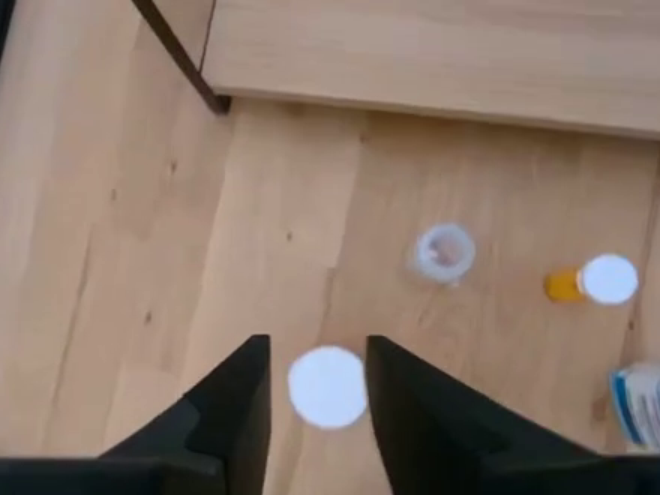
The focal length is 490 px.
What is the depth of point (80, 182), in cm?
37.8
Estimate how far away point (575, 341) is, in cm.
31.1
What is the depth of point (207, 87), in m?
0.32
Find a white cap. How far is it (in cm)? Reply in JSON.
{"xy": [608, 275], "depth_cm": 25.4}
